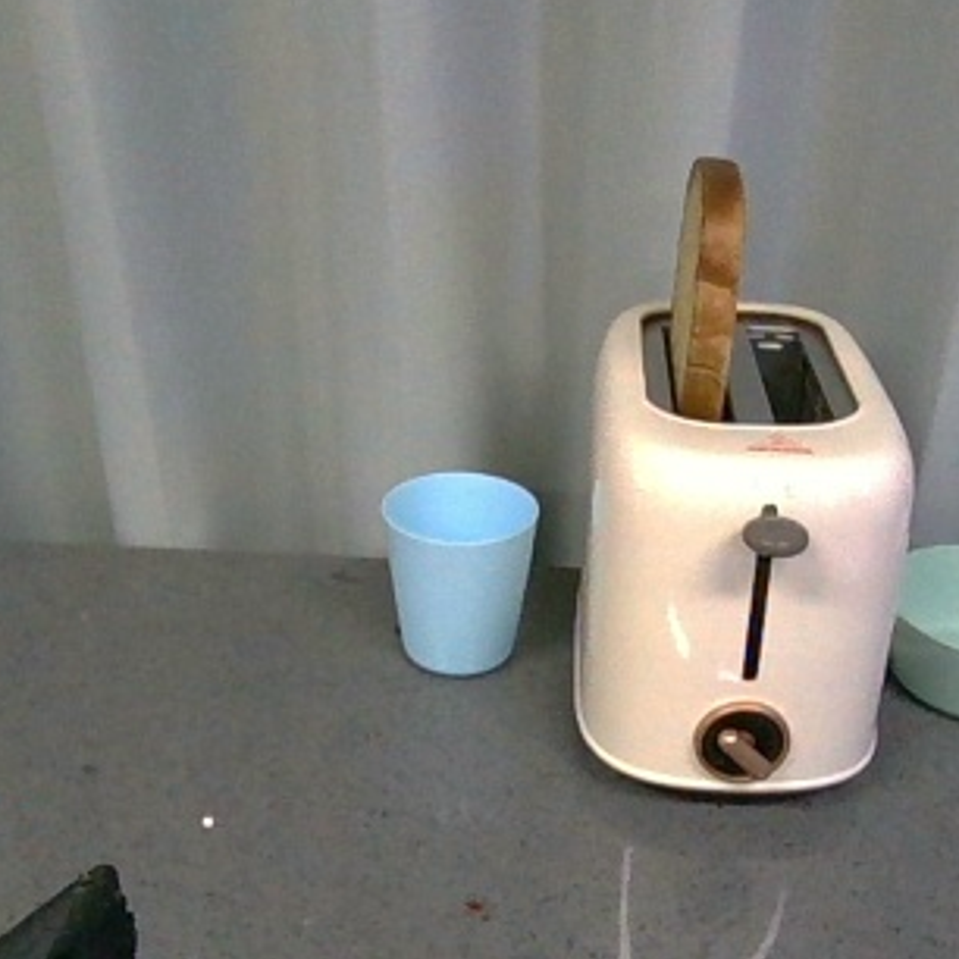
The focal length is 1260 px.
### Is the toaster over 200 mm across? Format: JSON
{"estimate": false}

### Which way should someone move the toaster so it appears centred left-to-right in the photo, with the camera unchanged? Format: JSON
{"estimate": "left"}

